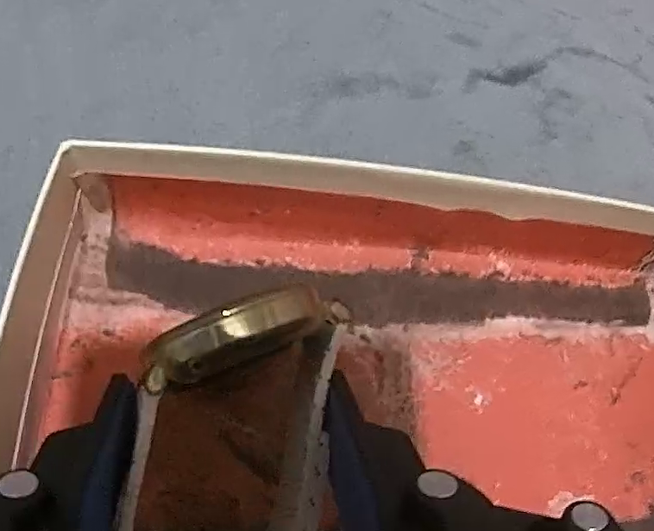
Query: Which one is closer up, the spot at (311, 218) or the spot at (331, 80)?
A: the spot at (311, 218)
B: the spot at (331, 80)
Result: A
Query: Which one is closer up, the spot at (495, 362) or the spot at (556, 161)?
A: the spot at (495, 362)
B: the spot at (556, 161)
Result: A
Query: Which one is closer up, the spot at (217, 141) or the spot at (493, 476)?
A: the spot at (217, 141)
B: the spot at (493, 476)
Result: B
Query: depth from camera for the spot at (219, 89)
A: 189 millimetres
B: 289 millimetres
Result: A
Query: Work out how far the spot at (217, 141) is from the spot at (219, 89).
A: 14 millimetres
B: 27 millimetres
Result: B
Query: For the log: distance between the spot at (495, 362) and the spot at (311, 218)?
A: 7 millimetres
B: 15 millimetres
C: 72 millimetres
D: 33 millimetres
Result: C
